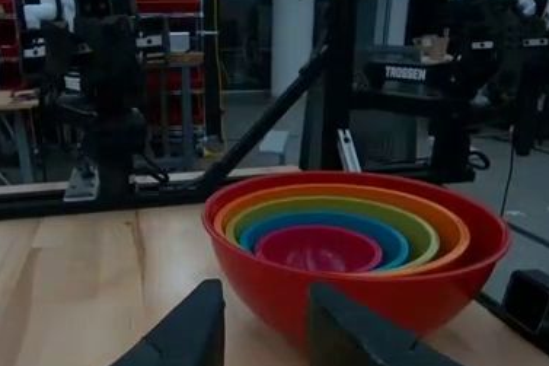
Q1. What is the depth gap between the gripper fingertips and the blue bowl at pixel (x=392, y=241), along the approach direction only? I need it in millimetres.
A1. 311

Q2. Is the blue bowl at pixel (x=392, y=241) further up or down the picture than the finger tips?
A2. up

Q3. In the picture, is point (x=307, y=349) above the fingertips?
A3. no

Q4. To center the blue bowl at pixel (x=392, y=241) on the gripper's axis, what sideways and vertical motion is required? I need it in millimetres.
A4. 138 right; 111 down

